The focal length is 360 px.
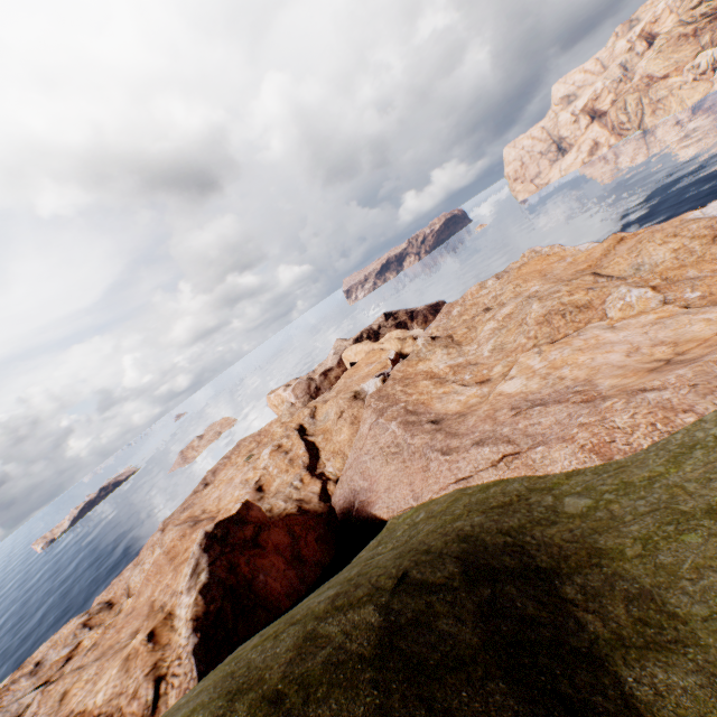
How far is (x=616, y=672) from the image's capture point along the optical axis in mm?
7832

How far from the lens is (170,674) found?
552 inches

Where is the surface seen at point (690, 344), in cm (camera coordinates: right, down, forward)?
(1944, -82, 2098)

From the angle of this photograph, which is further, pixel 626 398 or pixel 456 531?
pixel 626 398

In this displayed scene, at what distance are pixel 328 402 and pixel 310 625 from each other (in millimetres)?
44575

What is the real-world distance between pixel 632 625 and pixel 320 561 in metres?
21.1

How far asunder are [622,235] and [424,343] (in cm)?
2525

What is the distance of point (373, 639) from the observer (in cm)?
889

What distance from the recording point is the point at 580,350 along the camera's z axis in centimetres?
2616

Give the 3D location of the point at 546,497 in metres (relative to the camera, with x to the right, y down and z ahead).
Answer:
(8.85, 6.58, 16.91)

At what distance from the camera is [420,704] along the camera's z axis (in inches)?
283

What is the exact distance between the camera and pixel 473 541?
1416cm

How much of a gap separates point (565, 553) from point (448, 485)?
39.2 ft

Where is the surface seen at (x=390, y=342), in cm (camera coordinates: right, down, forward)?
(655, -333, 7350)

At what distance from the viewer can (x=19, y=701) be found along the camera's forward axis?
18781 millimetres

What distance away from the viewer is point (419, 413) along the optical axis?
33000 millimetres

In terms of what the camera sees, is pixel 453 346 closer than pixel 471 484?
No

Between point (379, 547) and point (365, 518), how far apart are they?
8.91 meters

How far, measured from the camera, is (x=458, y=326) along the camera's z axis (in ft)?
170

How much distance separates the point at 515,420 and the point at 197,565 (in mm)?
20782

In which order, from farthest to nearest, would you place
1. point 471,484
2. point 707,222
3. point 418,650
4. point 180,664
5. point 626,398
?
point 707,222
point 471,484
point 626,398
point 180,664
point 418,650

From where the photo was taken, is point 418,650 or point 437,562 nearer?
point 418,650

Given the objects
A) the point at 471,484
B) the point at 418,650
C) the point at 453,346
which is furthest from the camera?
the point at 453,346
